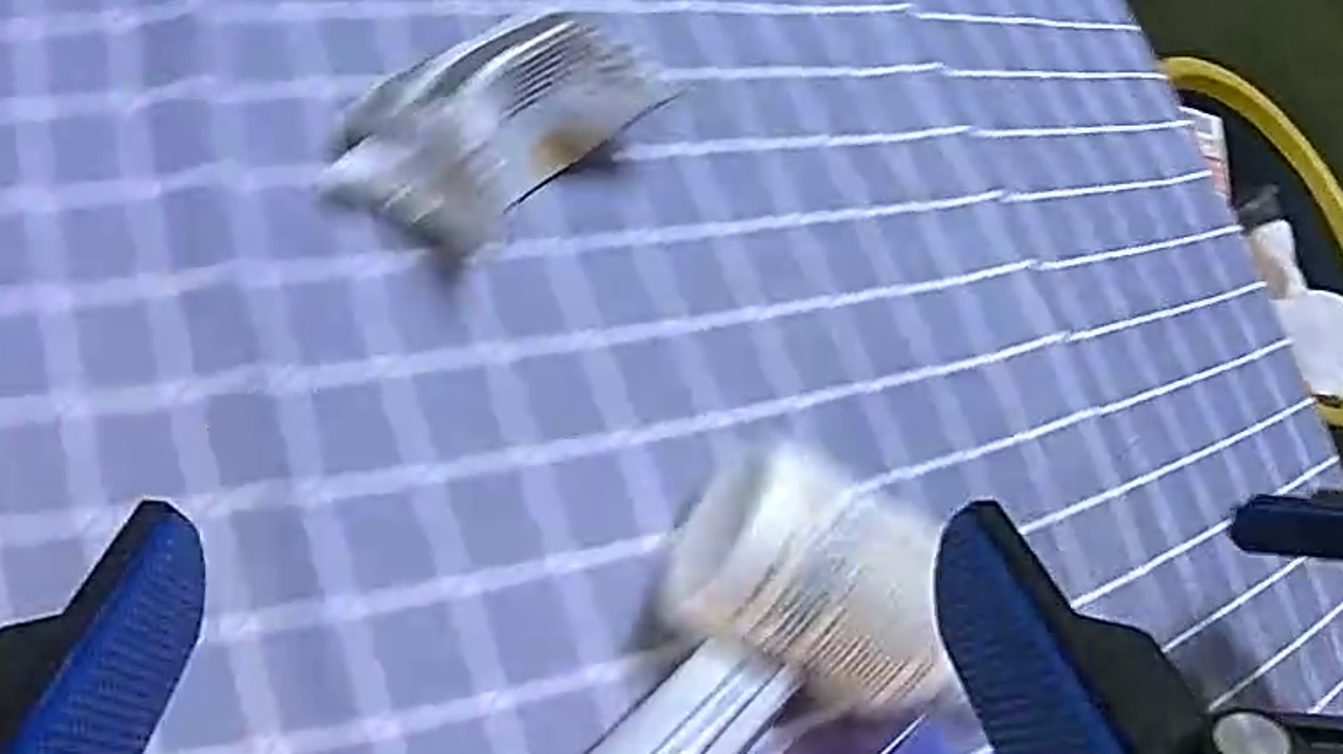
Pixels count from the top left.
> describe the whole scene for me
A gripper with blue and black fingers is over a tabletop, and the view is tilted and badly motion-blurred. Two pale, striped-looking items lie on the surface, one near the top and one near the bottom, but they're too smeared to identify. Past the table's right edge there's a curved yellow rim with some whitish stuff near it.
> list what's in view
gripper fingers, a covered table, two blurry pale items, a yellow curved edge
> length the object located at (498, 133) please
Report lengths in millimetres. Format: JSON
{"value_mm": 79}
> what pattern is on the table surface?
grid of white lines on bluish purple
